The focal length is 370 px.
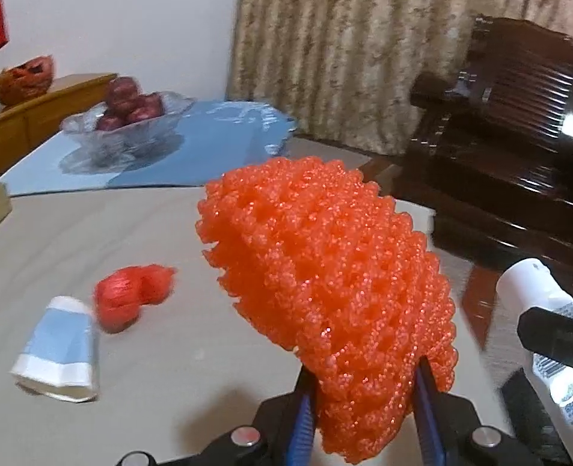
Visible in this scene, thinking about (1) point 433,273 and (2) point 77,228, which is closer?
(1) point 433,273

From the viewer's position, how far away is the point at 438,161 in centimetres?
120.3

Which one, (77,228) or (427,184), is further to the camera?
(427,184)

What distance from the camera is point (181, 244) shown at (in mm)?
423

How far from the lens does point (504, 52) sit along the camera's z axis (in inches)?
55.40

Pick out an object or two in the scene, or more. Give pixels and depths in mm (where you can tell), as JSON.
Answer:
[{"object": "crumpled red wrapper", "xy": [129, 294], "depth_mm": 304}, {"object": "glass fruit bowl", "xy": [129, 116]}, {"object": "grey table", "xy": [3, 426]}, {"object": "orange foam fruit net", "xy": [327, 294]}]

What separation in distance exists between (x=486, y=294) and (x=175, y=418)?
1149 millimetres

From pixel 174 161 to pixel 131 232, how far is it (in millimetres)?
230

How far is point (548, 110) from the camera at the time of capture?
1.347 m

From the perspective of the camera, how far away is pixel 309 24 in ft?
6.716

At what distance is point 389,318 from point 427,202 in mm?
1284

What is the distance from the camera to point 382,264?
10.6 centimetres

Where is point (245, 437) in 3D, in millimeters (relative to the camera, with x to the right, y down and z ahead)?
(-11, 45, 74)

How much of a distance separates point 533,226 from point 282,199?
1285mm

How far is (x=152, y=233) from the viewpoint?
44.2cm

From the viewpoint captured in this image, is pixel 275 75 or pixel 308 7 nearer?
pixel 308 7

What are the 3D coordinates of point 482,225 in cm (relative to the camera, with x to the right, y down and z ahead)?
(68.6, -4.1, 118.0)

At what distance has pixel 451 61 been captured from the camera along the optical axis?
1701 mm
